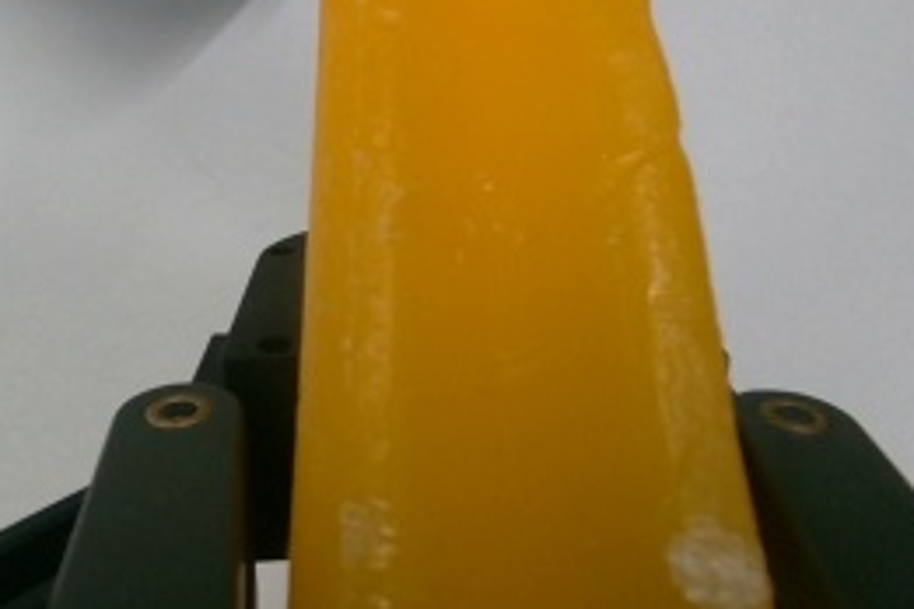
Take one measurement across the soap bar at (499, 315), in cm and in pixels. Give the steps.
Actual size ≈ 4.0 cm
Endpoints: (306, 315), (716, 315)
Apparent size = 716 - 306 = 410 px
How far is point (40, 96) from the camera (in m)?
0.204
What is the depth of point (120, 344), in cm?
19.0
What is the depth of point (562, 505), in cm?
6.6
